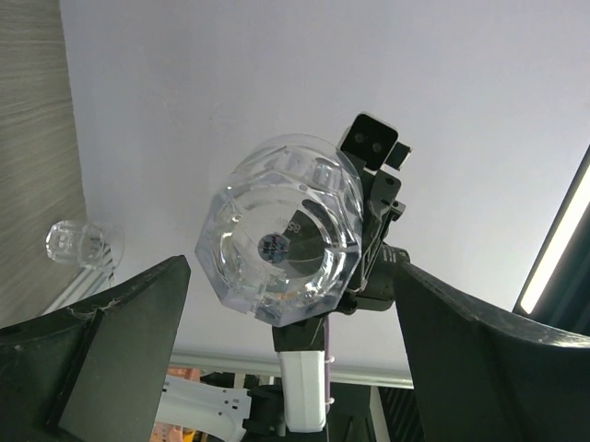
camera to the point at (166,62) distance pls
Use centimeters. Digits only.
60.3
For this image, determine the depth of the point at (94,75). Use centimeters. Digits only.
60.0
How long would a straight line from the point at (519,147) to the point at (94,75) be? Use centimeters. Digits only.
75.9
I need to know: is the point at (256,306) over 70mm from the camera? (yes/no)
Yes.
